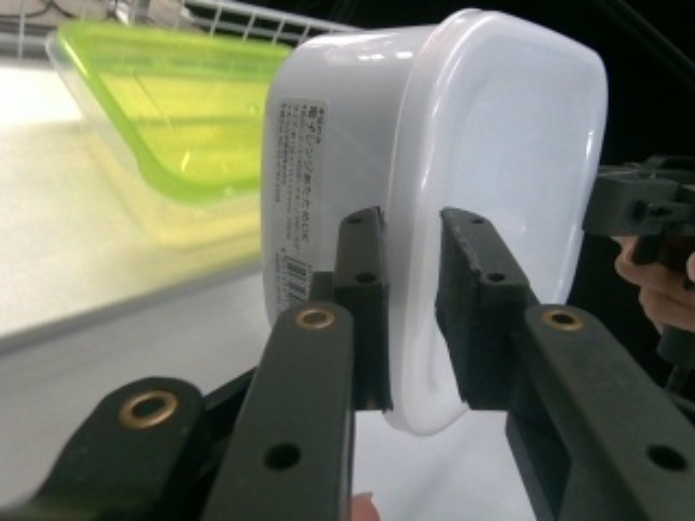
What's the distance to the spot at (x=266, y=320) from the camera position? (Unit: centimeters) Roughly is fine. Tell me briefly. Around 46 centimeters.
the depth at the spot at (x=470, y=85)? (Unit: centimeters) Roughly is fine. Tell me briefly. Roughly 12 centimeters from the viewpoint.
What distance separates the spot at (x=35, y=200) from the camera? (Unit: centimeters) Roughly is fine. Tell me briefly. Depth: 21 centimeters.
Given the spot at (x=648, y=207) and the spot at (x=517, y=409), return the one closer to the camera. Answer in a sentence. The spot at (x=517, y=409) is nearer.
